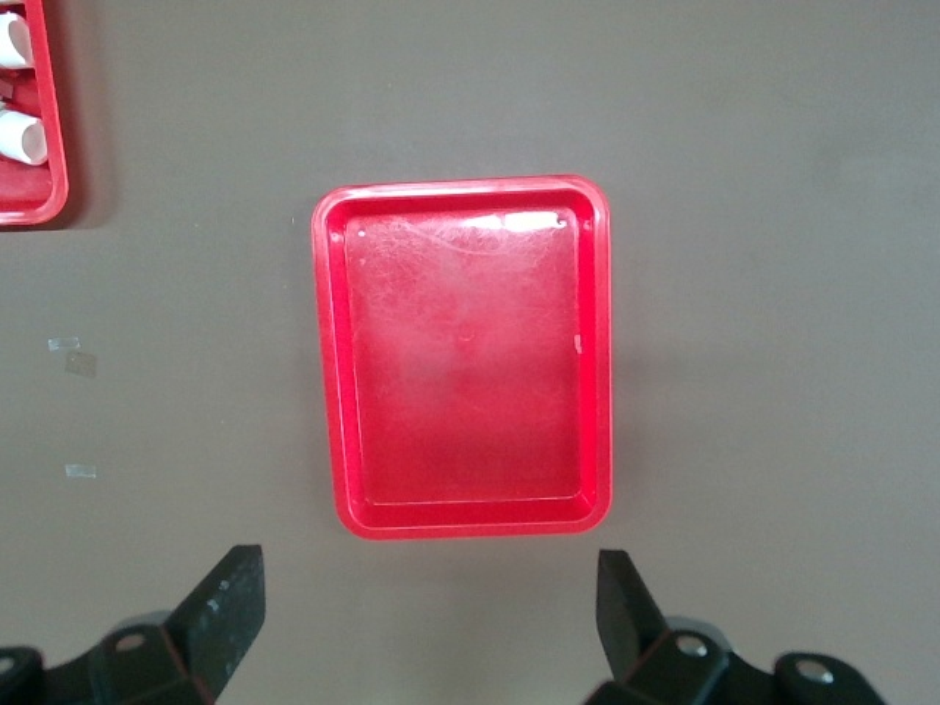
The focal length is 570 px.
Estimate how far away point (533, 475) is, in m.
0.565
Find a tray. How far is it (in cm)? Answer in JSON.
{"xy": [463, 369], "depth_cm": 55.0}
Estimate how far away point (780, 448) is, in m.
0.556
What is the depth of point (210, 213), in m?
0.534
